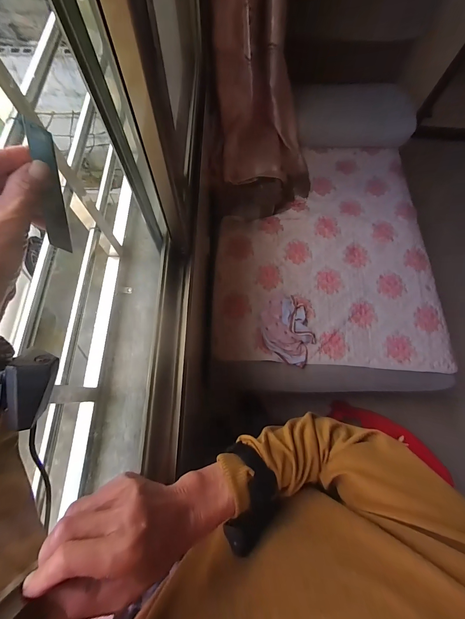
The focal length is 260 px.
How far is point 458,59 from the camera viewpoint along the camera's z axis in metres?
1.668

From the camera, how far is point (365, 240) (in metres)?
1.294

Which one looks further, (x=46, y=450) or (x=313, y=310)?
(x=313, y=310)

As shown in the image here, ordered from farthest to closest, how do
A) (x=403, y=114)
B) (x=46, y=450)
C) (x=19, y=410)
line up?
1. (x=403, y=114)
2. (x=46, y=450)
3. (x=19, y=410)

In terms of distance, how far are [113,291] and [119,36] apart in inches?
19.22

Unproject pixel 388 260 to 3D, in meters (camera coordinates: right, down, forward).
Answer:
(0.751, -0.236, 1.259)

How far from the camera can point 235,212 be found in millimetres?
1348

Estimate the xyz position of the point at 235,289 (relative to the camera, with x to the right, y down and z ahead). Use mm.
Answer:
(15, -88, 1130)

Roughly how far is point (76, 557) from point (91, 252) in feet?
1.674

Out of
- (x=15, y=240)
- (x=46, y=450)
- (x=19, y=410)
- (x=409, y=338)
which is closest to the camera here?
(x=15, y=240)

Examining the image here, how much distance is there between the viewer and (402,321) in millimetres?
1170

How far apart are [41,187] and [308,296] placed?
1.119 metres

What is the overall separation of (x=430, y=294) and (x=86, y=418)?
1.422 metres

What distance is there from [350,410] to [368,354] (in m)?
0.305

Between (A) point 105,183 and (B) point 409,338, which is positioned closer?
(A) point 105,183

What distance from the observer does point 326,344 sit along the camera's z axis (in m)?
1.113

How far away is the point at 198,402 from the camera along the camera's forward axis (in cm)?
107.4

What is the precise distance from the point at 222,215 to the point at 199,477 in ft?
4.095

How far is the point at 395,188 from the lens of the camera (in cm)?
142.9

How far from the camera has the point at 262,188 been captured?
129.1 centimetres

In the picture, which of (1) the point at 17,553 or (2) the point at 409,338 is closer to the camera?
(1) the point at 17,553

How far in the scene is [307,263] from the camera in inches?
47.96

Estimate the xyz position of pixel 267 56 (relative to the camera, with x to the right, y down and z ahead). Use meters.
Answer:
(0.137, -0.984, 1.020)
